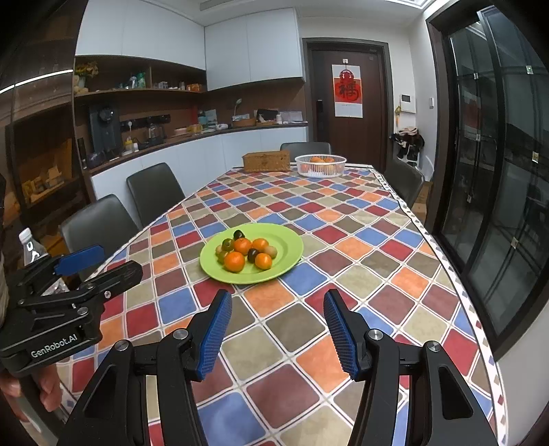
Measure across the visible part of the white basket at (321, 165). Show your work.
Physical size ≈ 23.4 cm
Edge pixels: (296, 166), (345, 166)
Size in pixels = 345 - 296 = 49 px
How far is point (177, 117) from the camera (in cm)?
181.6
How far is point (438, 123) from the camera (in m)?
1.253
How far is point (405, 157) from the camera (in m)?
1.776
